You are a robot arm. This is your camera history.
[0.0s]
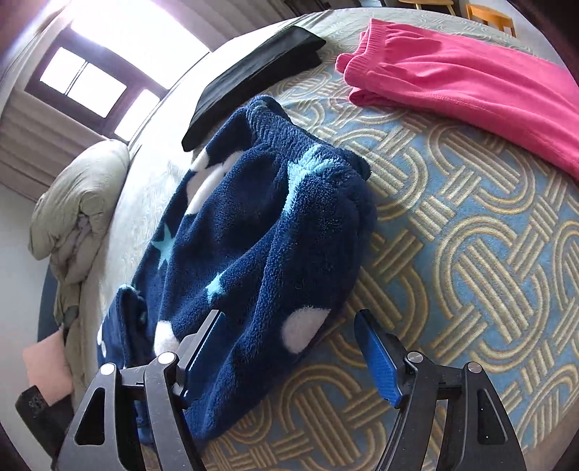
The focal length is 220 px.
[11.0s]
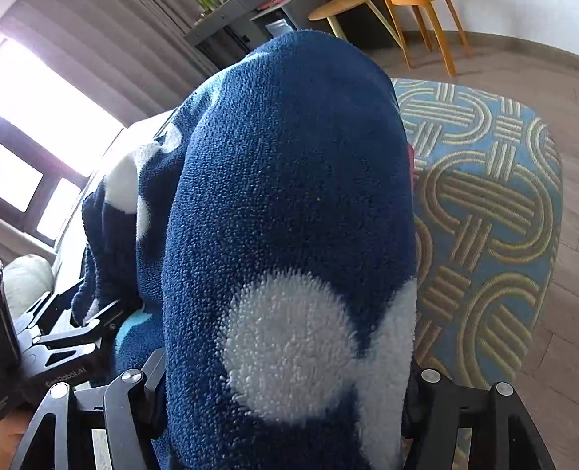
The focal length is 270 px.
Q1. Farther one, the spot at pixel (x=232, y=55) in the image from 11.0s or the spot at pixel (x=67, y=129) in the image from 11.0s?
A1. The spot at pixel (x=232, y=55) in the image from 11.0s

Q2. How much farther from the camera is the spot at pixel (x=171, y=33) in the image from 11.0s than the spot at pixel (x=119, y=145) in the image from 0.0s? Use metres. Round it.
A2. 0.97 m

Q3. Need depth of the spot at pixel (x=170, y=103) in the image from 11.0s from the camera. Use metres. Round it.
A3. Roughly 2.07 m

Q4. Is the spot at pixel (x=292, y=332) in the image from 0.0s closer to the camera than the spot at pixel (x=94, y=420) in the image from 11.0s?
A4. Nope

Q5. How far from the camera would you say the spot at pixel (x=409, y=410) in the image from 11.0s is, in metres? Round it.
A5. Roughly 0.07 m

